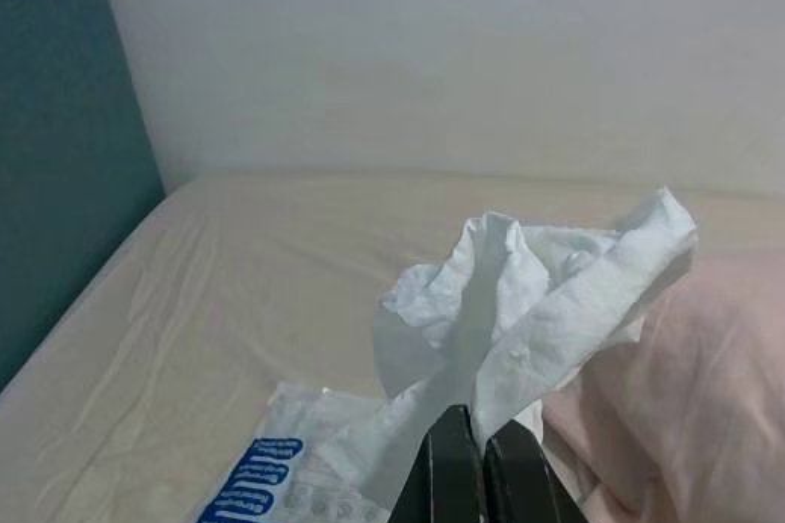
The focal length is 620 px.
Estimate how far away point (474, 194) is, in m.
0.851
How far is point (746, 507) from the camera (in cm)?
34.3
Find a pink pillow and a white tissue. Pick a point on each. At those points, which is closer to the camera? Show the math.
Pink pillow: at (740, 434), depth ≈ 36.2 cm
White tissue: at (487, 328), depth ≈ 11.7 cm
Compare the depths: 11.7 < 36.2
Closer to the camera: white tissue
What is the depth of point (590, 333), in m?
0.102
